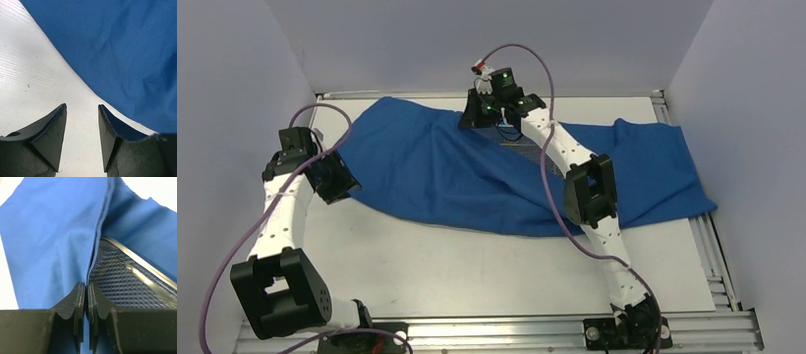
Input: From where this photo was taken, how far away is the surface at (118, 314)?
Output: 1.3 in
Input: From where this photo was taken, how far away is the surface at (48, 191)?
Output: 13.8 in
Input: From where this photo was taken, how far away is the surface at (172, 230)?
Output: 8.2 in
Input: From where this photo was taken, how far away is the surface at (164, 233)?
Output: 8.4 in
